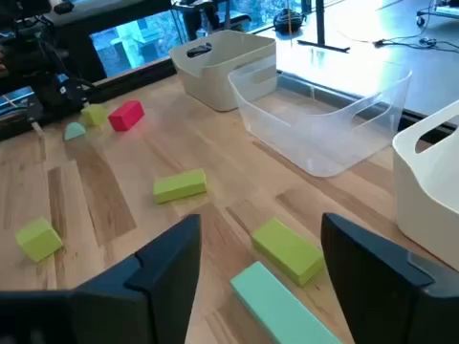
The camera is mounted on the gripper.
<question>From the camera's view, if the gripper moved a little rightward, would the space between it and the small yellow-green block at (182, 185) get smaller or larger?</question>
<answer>larger</answer>
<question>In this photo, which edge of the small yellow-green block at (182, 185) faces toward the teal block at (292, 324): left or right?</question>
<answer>right</answer>
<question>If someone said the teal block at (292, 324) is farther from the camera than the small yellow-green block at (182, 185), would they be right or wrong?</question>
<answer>wrong</answer>
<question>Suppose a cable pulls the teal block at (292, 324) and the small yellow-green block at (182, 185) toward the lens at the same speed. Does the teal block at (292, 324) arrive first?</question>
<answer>yes</answer>
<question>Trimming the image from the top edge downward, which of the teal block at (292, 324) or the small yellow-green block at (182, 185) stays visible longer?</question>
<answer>the teal block</answer>
